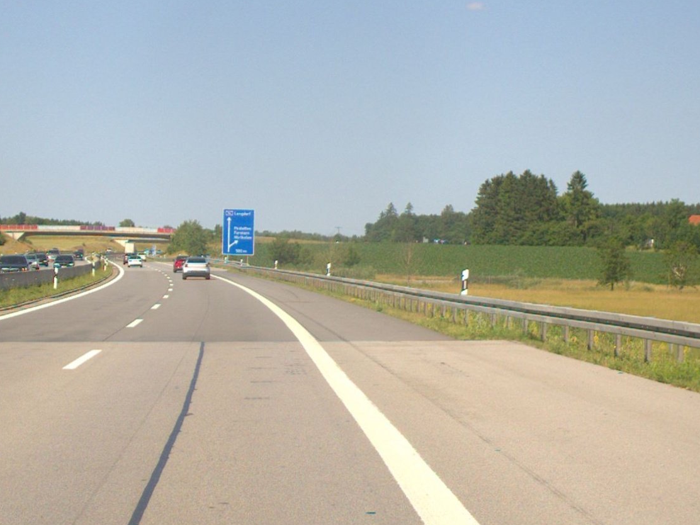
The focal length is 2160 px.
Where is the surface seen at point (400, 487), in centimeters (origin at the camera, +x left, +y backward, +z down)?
(-35, -1467, 152)

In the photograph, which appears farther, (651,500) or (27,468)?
(27,468)

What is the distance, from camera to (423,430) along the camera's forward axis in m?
19.4

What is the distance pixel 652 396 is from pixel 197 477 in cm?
1016

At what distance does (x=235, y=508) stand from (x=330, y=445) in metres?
4.63

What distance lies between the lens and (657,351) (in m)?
29.6

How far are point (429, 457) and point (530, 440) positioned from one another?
1696 mm

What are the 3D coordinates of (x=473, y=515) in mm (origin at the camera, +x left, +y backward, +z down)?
(-747, -13050, 1516)

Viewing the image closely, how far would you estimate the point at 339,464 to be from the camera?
16103mm

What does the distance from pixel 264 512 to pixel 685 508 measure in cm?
262

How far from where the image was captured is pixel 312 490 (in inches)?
564

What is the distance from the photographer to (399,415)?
2125cm

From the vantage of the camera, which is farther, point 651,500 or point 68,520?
point 651,500

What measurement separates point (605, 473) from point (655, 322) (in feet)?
49.8

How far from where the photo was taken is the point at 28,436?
18.6 m

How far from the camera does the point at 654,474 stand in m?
15.6

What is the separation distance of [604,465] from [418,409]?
591 centimetres

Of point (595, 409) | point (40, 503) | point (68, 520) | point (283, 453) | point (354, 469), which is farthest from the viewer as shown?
point (595, 409)

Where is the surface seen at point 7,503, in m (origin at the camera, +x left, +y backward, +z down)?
(2.15, -13.50, 1.51)

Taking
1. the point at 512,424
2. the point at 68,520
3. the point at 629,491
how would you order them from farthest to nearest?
the point at 512,424
the point at 629,491
the point at 68,520

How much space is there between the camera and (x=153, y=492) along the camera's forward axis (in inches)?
559

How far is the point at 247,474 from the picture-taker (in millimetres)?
15420
